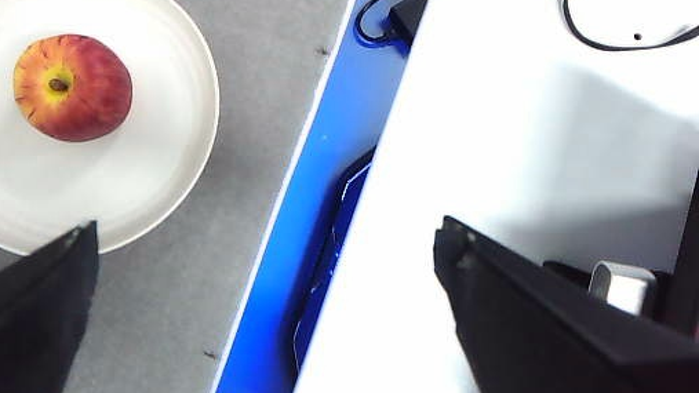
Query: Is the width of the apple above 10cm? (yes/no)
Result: no
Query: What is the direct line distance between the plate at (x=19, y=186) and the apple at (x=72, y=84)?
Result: Roughly 9.5cm.
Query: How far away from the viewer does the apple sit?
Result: I'd say 38.3cm.
